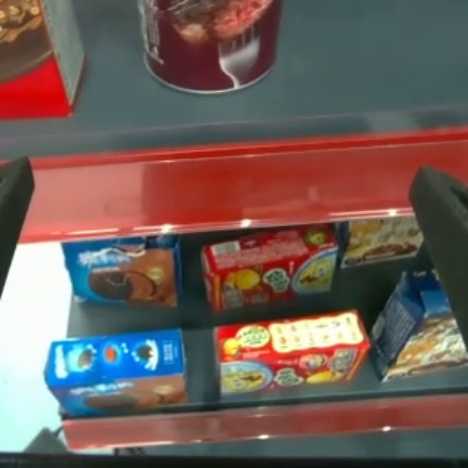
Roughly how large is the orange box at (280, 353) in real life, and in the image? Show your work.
True size ~ 14.3 cm
Edge pixels: (220, 361), (369, 343)
Size in pixels = sqrt((369 - 220)**2 + (361 - 343)**2) = 150 px
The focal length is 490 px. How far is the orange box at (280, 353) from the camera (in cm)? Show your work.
Distance from the camera = focal length * true size / size in pixels = 490 * 14.3 / 150 = 46.7 cm
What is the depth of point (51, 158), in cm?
20.1
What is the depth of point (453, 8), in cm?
25.1
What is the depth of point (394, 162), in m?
0.203
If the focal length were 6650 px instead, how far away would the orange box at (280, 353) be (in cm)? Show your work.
Distance from the camera = focal length * true size / size in pixels = 6650 * 14.3 / 150 = 634.0 cm
